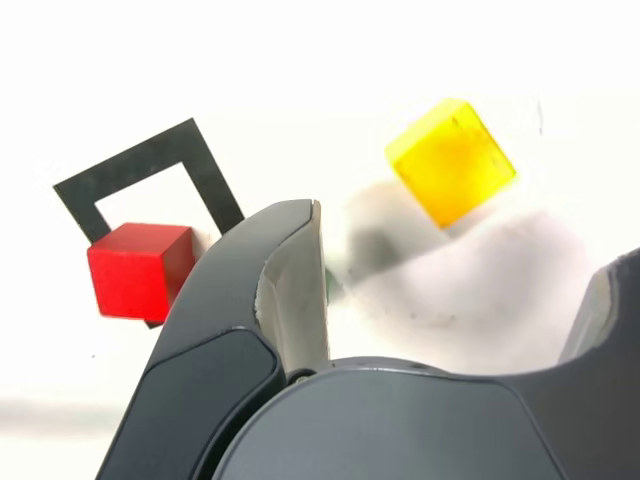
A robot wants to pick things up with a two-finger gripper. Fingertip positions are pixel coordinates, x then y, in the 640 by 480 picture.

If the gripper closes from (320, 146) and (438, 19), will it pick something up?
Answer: No

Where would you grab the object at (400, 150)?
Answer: [[387, 195], [494, 112]]

